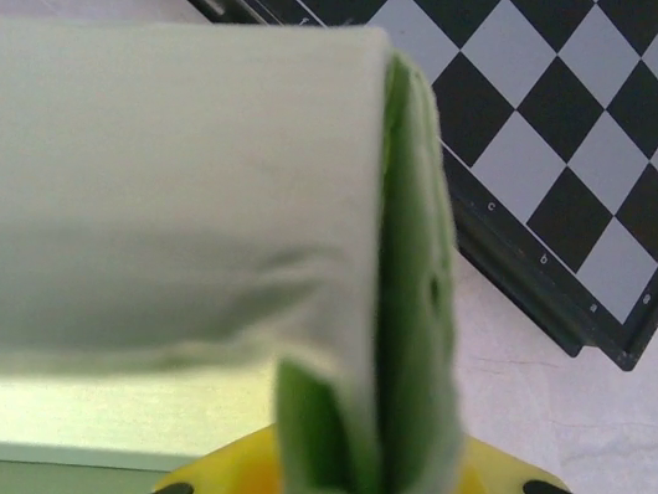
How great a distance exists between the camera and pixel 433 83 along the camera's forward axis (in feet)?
0.73

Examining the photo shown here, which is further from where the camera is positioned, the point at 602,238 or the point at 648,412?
the point at 648,412

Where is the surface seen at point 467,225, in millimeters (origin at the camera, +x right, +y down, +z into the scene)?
(67, -11, 234)

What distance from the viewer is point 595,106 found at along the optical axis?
0.811 ft

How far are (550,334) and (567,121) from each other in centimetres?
12.3

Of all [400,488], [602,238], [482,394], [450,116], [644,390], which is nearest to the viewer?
[400,488]

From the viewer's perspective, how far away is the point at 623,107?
0.25 meters

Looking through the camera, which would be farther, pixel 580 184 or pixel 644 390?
pixel 644 390

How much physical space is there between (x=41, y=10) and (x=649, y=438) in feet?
1.36

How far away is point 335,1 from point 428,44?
46mm

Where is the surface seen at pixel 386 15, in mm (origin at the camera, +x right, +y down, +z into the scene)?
(26, -104, 216)

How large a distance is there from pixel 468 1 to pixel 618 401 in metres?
0.25

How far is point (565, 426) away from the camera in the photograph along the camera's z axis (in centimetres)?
28.7

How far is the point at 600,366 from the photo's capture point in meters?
0.29

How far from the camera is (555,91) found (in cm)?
24.0

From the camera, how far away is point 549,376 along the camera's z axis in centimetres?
28.4

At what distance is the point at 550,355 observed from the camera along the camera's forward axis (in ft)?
0.94

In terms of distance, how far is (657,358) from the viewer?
308 millimetres

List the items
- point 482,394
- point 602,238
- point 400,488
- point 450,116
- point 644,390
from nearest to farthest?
point 400,488 < point 450,116 < point 602,238 < point 482,394 < point 644,390

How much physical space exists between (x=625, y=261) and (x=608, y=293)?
2.0 centimetres

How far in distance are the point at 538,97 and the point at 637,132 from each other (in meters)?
0.07

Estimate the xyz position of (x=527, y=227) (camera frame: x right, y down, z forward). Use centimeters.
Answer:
(9.7, -0.9, 23.5)

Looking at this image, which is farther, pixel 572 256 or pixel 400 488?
pixel 572 256
